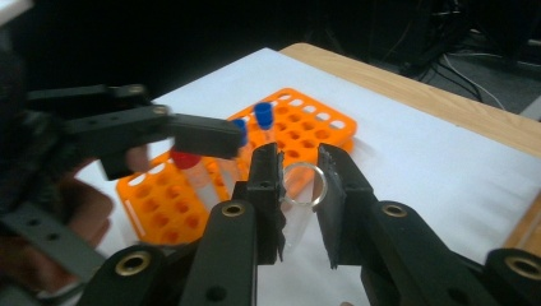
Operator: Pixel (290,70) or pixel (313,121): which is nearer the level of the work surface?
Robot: Pixel (290,70)
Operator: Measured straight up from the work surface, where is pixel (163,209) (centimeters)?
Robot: About 4.9 centimetres
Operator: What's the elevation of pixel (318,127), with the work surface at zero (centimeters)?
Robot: About 4.8 centimetres
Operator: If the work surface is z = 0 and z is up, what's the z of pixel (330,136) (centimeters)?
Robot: About 4.8 centimetres
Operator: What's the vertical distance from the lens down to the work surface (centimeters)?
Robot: About 24.6 centimetres
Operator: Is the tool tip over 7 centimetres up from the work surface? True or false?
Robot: True
